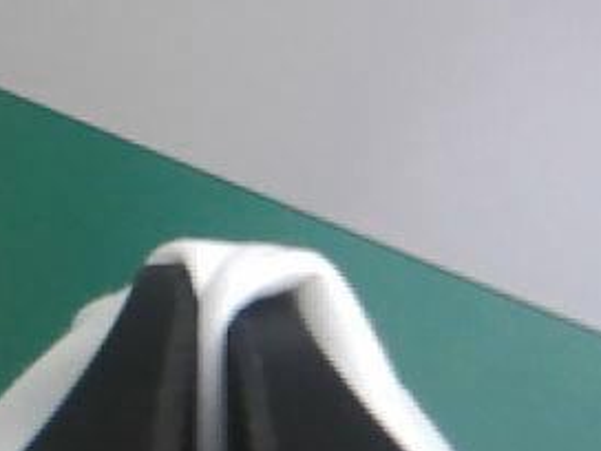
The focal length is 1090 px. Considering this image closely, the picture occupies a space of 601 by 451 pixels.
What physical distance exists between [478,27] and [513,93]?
18.3 cm

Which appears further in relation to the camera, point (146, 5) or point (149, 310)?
point (146, 5)

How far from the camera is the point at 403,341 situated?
2.190 ft

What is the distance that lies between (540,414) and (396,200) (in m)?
1.113

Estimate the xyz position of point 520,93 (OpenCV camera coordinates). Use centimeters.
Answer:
(37.9, -22.9, 192.5)

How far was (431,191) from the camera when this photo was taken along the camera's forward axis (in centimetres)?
176.8

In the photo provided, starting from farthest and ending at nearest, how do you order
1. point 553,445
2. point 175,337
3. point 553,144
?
1. point 553,144
2. point 553,445
3. point 175,337

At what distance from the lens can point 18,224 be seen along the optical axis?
69.3cm

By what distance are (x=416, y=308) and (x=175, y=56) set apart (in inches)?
52.52

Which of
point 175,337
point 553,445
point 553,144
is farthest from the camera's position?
point 553,144

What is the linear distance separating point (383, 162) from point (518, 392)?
1.163 meters

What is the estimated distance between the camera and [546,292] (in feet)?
5.419

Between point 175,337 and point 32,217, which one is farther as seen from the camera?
point 32,217

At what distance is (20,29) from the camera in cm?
196.6

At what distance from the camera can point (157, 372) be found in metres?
0.095

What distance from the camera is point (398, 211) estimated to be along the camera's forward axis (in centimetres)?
173.7

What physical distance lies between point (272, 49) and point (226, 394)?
1889 millimetres

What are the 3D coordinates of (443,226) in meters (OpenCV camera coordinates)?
(0.216, -0.001, 1.723)

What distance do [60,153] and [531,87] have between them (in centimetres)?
134.3

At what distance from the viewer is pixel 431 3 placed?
6.824 feet

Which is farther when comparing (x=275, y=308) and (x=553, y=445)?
(x=553, y=445)

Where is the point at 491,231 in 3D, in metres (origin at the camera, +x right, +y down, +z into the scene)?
(0.288, 0.005, 1.722)

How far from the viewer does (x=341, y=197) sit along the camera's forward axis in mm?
1747
